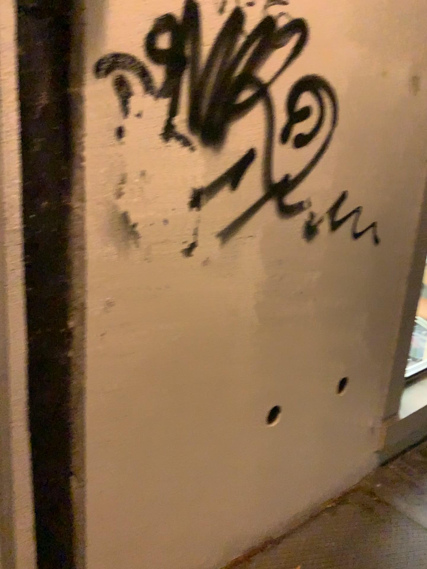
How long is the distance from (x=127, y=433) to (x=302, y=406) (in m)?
0.72

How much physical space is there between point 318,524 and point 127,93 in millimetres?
1661

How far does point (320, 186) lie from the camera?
142cm

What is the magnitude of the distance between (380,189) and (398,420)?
1.14m

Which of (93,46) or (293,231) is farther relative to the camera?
(293,231)

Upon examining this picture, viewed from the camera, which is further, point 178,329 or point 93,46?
point 178,329

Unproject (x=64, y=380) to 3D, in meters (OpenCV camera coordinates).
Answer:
(-0.32, 0.22, 1.03)

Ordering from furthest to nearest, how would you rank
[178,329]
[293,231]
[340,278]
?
[340,278], [293,231], [178,329]

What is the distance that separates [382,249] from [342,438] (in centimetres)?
77

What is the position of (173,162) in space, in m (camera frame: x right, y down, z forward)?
(-0.09, -0.26, 1.07)

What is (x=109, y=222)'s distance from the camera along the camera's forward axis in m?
1.00

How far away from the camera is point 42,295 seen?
3.16 feet

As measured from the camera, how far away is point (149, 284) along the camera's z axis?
3.62 feet

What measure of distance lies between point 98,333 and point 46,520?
45 cm

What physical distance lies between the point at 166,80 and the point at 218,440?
0.99 m

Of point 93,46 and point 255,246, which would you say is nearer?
point 93,46

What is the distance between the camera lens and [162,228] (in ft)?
3.55

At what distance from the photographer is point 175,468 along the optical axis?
130cm

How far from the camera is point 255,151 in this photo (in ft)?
3.99

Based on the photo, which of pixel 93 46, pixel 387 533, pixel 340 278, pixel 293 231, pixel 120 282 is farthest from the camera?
pixel 387 533

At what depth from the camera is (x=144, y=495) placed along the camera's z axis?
1244 millimetres

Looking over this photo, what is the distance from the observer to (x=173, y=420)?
1256mm

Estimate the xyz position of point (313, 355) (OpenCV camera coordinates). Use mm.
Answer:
(345, 265, 1624)
